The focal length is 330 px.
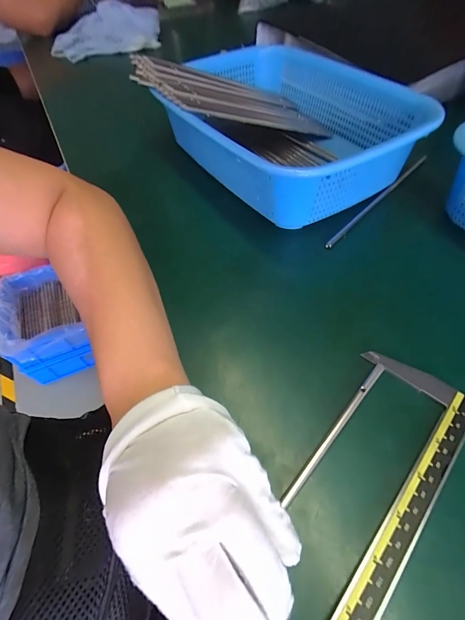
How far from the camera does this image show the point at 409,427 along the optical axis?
8.09 inches

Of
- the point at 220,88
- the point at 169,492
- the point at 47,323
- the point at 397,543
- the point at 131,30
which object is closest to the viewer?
the point at 169,492

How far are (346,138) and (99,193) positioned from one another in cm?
30.5

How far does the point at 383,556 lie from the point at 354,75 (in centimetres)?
41.5

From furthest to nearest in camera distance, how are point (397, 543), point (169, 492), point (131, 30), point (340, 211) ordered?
point (131, 30), point (340, 211), point (397, 543), point (169, 492)

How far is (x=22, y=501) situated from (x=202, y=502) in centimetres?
20.8

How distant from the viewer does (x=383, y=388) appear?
223mm

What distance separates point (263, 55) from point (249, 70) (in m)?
0.025

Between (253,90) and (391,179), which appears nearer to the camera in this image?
(391,179)

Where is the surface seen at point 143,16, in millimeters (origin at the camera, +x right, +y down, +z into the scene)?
(-152, -503, 563)

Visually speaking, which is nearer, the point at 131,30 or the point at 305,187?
the point at 305,187

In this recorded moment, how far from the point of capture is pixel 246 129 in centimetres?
35.6

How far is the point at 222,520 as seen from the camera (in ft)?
0.455

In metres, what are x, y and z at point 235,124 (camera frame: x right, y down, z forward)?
(0.003, -0.197, 0.350)

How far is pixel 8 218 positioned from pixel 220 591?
0.833ft

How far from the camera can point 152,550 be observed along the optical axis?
13.3cm

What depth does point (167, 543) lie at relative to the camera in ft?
0.430

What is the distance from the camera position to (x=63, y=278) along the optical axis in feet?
0.804

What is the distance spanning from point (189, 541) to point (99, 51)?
739mm

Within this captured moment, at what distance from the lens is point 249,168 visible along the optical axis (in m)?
0.279

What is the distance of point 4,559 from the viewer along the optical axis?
0.767ft

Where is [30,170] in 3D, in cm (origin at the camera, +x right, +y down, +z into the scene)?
(-14.8, -10.2, 24.1)

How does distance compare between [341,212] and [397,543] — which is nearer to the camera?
[397,543]
